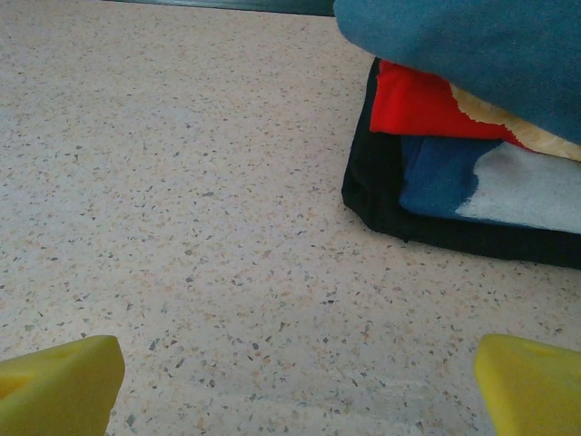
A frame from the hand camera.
Estimate the distance from the camera to the spot at pixel <459, 148>.
179 mm
From where this photo was taken, how far away is the spot at pixel <543, 127>?
143 mm
So which is further, the spot at pixel <497, 317> or the spot at pixel <339, 34>?
The spot at pixel <339, 34>
